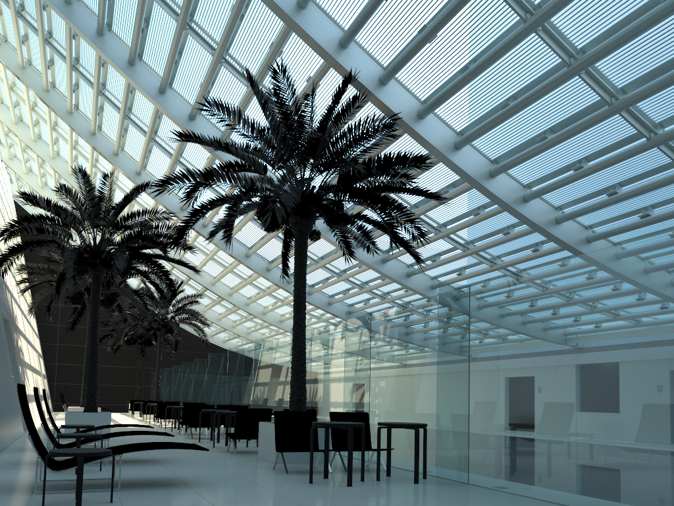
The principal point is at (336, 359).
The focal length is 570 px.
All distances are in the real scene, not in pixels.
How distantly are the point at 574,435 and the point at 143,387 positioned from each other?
117 feet

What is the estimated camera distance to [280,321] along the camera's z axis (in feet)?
94.8

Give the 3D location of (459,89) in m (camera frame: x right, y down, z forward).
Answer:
(2.13, -4.70, 9.98)

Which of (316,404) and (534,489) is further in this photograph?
(316,404)

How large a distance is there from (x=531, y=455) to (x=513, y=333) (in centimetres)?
147

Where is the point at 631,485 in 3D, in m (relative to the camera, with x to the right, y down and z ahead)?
(2.76, 1.17, 5.37)

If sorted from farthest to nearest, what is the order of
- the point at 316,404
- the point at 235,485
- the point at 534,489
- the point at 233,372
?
1. the point at 233,372
2. the point at 316,404
3. the point at 235,485
4. the point at 534,489

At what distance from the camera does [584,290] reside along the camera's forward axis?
5.99 meters

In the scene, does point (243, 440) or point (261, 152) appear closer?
point (261, 152)

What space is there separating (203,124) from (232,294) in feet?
42.6

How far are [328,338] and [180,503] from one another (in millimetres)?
6795

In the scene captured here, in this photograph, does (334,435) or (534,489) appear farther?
(334,435)

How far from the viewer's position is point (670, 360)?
508cm

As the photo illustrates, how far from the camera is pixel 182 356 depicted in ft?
129

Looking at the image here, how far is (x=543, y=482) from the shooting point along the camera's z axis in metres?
6.37

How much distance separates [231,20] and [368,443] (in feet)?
28.5

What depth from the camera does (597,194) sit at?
11.6 meters

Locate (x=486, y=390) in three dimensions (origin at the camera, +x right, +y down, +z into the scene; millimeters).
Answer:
(1907, 389, 7340)

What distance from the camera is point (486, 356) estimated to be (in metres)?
7.37

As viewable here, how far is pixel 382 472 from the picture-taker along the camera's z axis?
867 centimetres

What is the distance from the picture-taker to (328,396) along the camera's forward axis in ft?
39.0

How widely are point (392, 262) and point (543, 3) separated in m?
9.66

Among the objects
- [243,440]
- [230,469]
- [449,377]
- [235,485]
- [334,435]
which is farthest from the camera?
[243,440]
